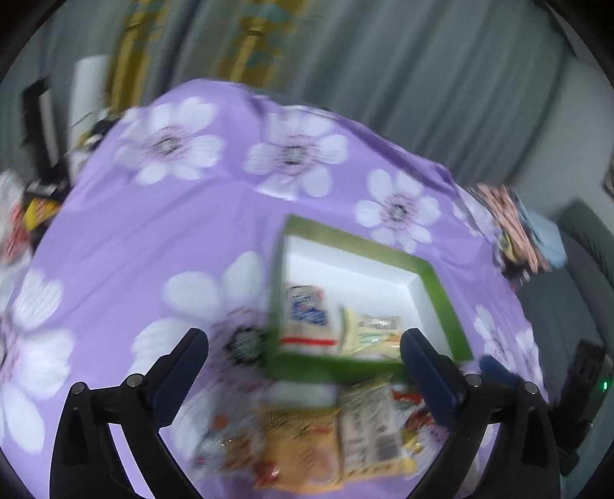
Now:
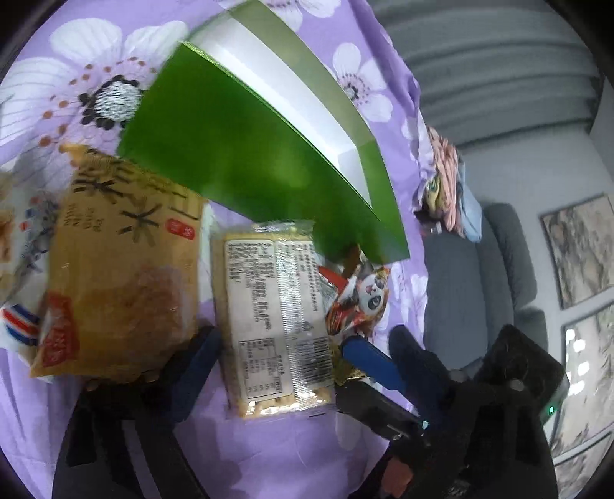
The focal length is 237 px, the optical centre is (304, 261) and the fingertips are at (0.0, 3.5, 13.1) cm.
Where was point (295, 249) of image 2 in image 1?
[378, 391]
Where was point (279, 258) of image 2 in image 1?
[368, 402]
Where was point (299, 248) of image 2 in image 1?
[380, 389]
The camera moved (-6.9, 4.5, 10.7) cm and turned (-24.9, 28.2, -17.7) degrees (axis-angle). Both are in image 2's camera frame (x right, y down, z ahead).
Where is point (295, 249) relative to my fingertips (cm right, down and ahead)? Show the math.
Match in image 1: (378, 391)
Lens distortion: too large to triangulate
Depth by eye: about 12.8 cm
Right of the camera = (x - centre x) * depth / focal length = (295 - 304) * 12.8 / 237 = -0.5 cm
Down from the camera = (y - centre y) * depth / focal length = (249 - 261) * 12.8 / 237 = -0.6 cm
From the fingertips = (right, down, depth) - fingertips = (-0.5, -0.6, 12.8) - (0.0, 3.5, 13.1) = (-0.5, -4.1, -0.3) cm
Would the fingertips close on that exact spot? no
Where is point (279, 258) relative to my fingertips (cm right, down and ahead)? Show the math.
Match in image 1: (368, 402)
Lens distortion: too large to triangulate
Depth by eye: about 12.3 cm
Right of the camera = (x - centre x) * depth / focal length = (279 - 304) * 12.3 / 237 = -1.3 cm
Down from the camera = (y - centre y) * depth / focal length = (258 - 261) * 12.3 / 237 = -0.2 cm
From the fingertips = (right, down, depth) - fingertips = (-1.3, -0.2, 12.3) - (0.0, 3.5, 13.1) = (-1.3, -3.7, -0.8) cm
Would the fingertips close on that exact spot? no
